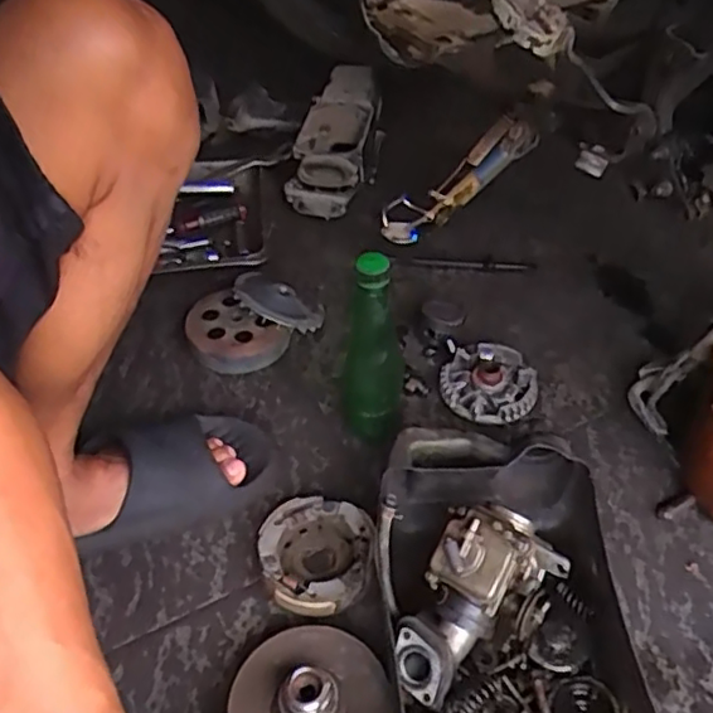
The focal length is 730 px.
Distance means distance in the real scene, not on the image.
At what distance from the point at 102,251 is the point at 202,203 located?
0.60m

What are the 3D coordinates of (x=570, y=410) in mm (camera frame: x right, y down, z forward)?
(228, 57, 778)

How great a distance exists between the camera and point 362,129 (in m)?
1.12

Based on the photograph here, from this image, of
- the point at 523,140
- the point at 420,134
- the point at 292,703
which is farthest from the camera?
the point at 420,134

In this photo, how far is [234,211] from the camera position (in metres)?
1.03

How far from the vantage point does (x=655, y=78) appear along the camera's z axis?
24.68 inches

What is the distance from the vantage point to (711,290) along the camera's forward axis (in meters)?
0.91

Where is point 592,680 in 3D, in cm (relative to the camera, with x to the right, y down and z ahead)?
(18.2, 25.0, 56.1)

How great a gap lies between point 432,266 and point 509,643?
0.52 meters

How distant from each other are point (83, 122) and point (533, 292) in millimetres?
640

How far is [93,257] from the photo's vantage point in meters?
0.47

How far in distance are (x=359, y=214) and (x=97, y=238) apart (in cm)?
66.2

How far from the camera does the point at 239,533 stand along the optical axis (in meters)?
0.68

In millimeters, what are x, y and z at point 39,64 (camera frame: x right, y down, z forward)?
(-176, -162, 405)

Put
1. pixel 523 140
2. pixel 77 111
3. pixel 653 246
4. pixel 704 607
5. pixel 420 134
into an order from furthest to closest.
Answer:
pixel 420 134
pixel 653 246
pixel 523 140
pixel 704 607
pixel 77 111

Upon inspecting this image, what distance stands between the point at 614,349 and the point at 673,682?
0.37m

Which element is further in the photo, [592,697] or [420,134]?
[420,134]

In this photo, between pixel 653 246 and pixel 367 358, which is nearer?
pixel 367 358

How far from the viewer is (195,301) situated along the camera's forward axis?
0.89 metres

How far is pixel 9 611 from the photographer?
370 mm

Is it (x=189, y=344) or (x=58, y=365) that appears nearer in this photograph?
(x=58, y=365)

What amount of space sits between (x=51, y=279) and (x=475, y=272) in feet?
2.02

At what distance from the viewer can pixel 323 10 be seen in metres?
1.47
